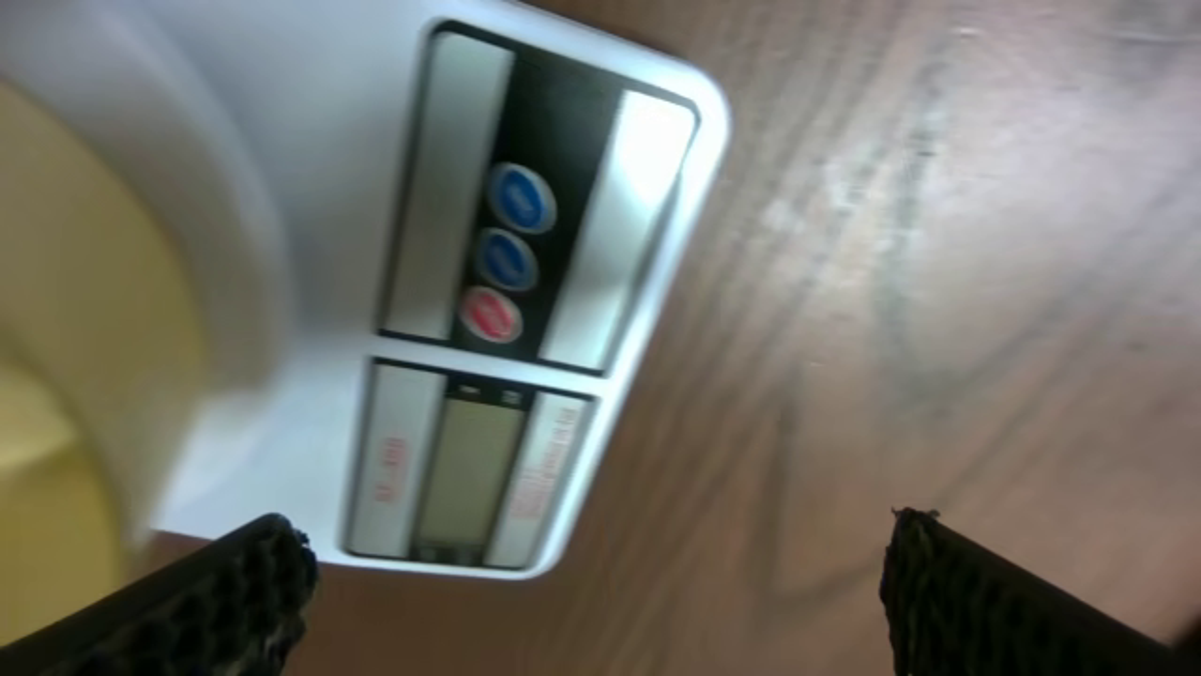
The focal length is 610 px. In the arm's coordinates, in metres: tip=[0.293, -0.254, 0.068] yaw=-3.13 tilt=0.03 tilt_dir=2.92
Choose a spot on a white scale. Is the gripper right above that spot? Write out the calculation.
White scale: at (423, 168)
Where the gripper would land: (595, 367)
Gap right in the picture ≈ -0.034 m
Gap up in the picture ≈ 0.049 m
Picture right, in the arm's axes = (cos(yaw), sin(yaw)) = (cos(-3.13), sin(-3.13)) = (-1.000, -0.012)
Picture up, in the arm's axes = (-sin(yaw), cos(yaw)) = (0.012, -1.000)
Move = gap right · picture right + gap up · picture up = -0.034 · (-1.000, -0.012) + 0.049 · (0.012, -1.000) = (0.035, -0.049) m
Target = tip + move = (0.293, -0.254) + (0.035, -0.049) = (0.328, -0.303) m
Length of the move = √(0.035² + (-0.049)²) = 0.060 m
Lined up (within 0.02 m)? 0.060 ≥ 0.02, so no
